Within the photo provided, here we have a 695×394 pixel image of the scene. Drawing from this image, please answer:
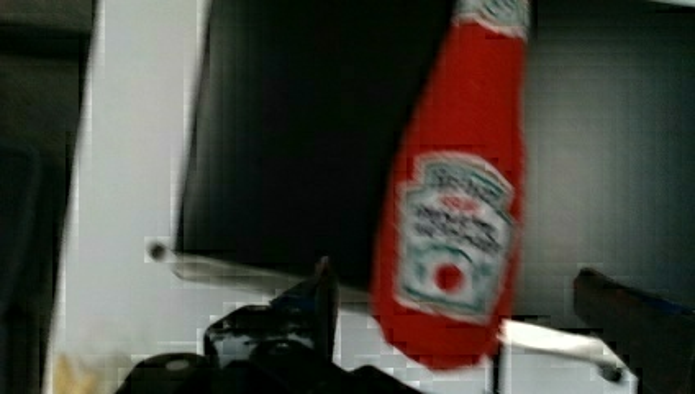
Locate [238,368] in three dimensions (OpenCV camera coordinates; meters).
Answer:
(-0.024, 0.036, 0.103)

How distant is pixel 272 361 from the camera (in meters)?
0.097

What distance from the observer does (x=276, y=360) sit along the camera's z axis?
0.322 feet

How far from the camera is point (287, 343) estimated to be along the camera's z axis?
104mm

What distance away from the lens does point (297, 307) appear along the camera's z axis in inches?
4.90

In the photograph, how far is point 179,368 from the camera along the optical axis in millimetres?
93

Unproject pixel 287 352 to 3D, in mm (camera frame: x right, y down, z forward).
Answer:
(-13, 32, 100)

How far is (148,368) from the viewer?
95mm

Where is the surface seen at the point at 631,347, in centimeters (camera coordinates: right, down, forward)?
(7.5, 4.2, 13.8)

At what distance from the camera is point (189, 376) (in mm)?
92

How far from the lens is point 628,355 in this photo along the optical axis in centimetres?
13.9

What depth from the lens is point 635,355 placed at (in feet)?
0.448

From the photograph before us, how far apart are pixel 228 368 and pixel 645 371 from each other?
0.106m
